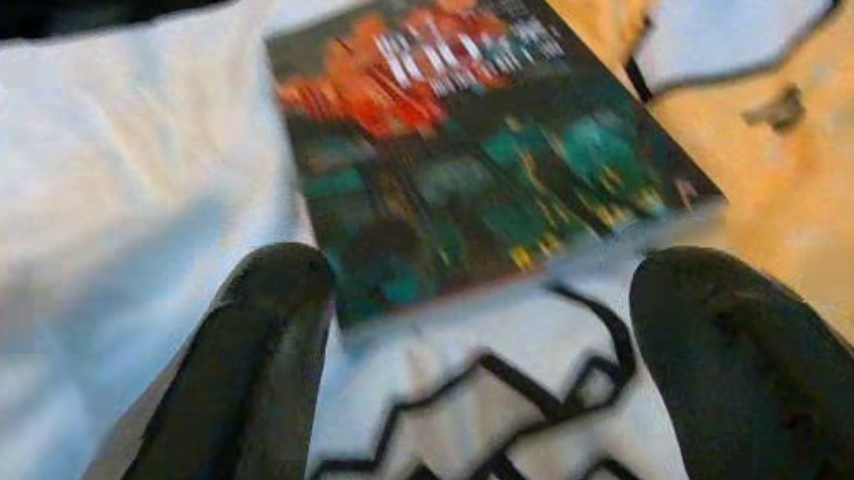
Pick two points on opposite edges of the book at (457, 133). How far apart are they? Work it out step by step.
Real size ~ 13.7 cm
Endpoints: (301, 187), (616, 79)
Size in pixels = sqrt((616 - 301)**2 + (187 - 79)**2) = 333 px
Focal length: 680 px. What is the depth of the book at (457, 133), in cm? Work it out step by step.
Depth = focal length * real size / size in pixels = 680 * 13.7 / 333 = 28.0 cm
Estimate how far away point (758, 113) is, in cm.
25.5
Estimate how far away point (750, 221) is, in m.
0.224
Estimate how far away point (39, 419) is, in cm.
21.8
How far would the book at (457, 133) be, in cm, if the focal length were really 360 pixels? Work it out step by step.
Depth = focal length * real size / size in pixels = 360 * 13.7 / 333 = 14.8 cm
